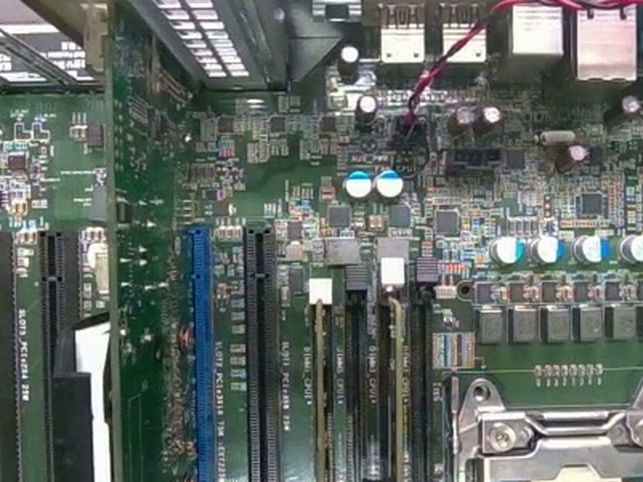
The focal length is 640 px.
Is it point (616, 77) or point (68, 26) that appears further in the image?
point (616, 77)

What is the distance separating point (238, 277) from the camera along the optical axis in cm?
19.9

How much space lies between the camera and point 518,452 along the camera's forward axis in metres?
0.190

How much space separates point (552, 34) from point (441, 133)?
4.3 cm

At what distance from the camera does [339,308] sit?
0.639ft

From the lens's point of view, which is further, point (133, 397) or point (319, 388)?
point (319, 388)

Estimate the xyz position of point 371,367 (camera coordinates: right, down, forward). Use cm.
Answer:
(1.5, 3.9, 19.5)

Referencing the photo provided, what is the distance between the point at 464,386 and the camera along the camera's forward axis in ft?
0.641

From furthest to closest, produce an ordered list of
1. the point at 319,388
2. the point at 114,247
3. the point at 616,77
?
the point at 319,388
the point at 616,77
the point at 114,247

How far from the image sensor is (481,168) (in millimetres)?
196

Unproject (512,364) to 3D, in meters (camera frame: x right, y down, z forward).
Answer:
(0.060, 0.039, 0.196)

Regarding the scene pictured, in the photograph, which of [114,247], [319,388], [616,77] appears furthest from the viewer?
[319,388]

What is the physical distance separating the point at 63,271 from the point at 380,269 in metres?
0.096

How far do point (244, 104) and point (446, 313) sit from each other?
0.297ft

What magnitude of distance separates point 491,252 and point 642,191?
2.06 inches

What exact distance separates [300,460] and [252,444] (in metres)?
0.016

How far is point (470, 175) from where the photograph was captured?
0.197m

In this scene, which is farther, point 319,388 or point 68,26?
point 319,388

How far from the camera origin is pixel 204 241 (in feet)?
0.637

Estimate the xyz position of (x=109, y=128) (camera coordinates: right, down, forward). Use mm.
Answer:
(-42, -22, 129)

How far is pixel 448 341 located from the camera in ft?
0.644

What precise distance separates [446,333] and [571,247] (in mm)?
48

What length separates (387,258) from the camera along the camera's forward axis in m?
0.179
